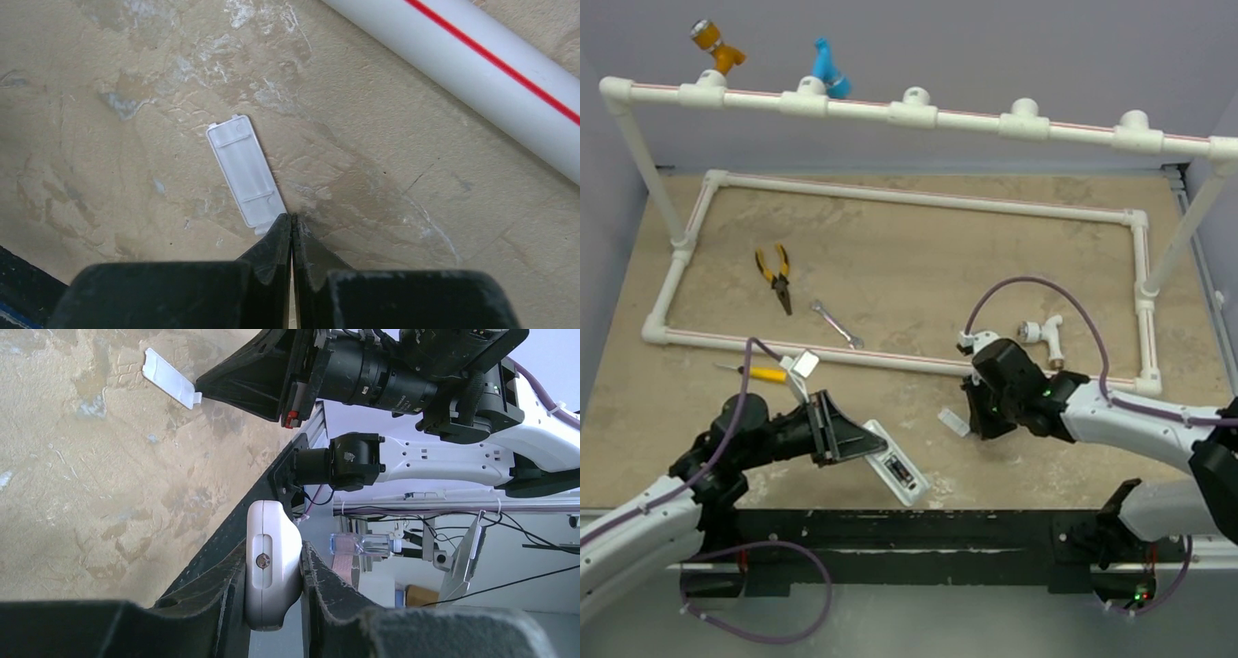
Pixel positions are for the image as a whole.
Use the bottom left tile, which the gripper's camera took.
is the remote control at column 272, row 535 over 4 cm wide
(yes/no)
no
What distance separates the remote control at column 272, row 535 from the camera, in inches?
That's 4.4 in.
